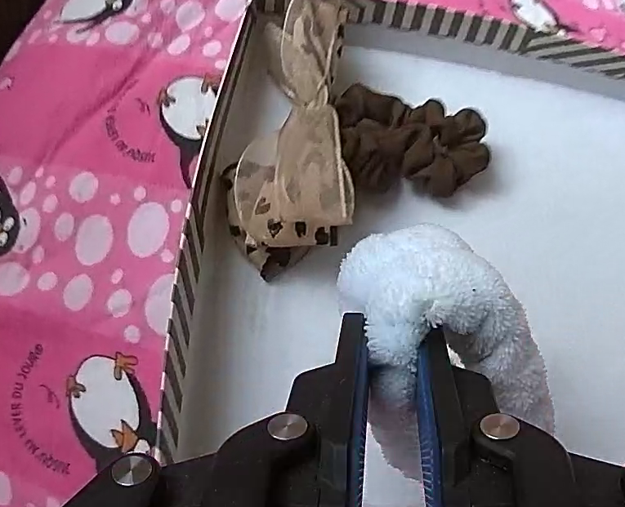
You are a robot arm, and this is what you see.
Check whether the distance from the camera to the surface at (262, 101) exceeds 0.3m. no
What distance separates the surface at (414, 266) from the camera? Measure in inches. 4.6in
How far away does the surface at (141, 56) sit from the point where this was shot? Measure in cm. 24.1cm
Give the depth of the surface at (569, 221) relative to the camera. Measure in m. 0.225m
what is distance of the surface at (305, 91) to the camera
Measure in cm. 20.2cm
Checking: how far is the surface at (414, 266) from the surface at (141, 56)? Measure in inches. 7.8in
